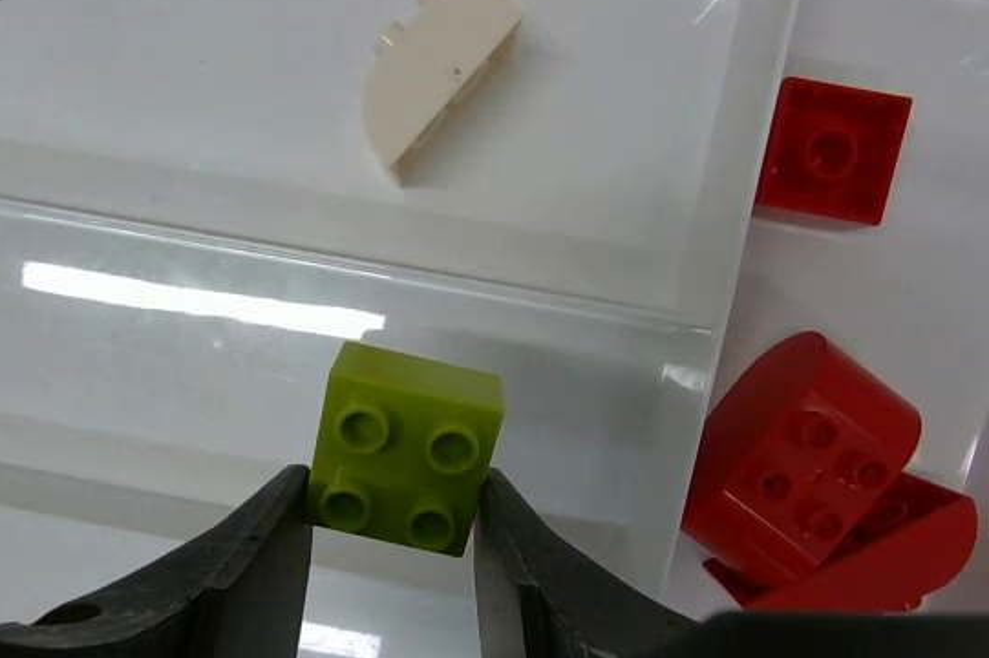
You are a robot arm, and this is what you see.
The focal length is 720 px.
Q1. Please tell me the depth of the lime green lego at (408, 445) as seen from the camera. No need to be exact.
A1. About 13 cm

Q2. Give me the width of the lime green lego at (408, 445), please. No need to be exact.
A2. About 3 cm

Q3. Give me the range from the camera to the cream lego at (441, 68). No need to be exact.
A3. About 17 cm

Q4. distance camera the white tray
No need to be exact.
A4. About 21 cm

